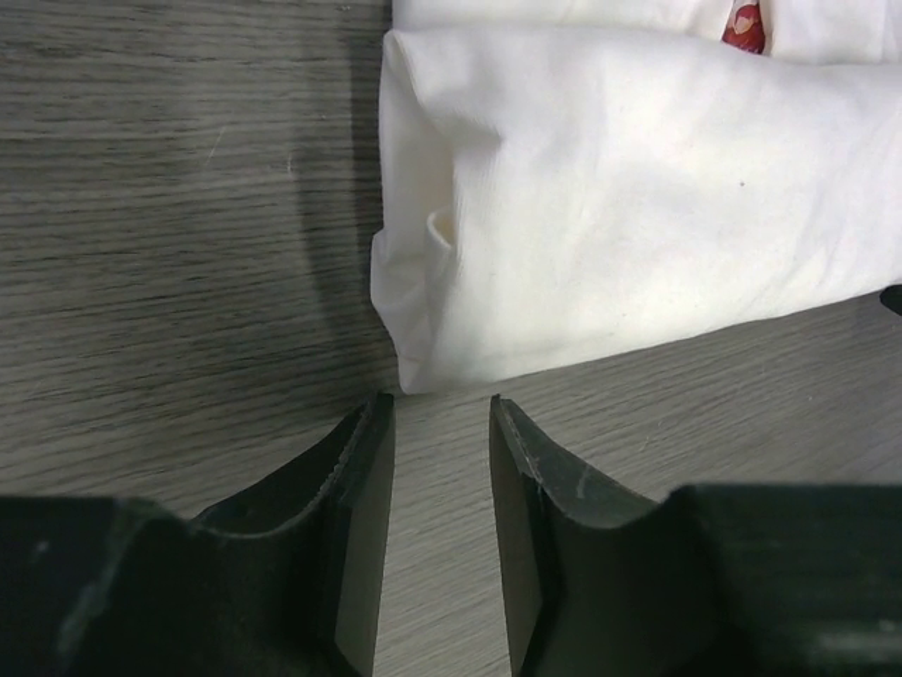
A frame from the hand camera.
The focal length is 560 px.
Input: After a 6 centimeters push forward along its pointing axis, is the end effector still shy of the white cloth at <602, 191>? Answer yes or no.
Output: No
Input: how far left-right is the white cloth at <602, 191> relative to the hand
Answer in a sentence.
Output: The horizontal offset in the image from the tool tip to the white cloth at <602, 191> is 3.8 centimeters right.
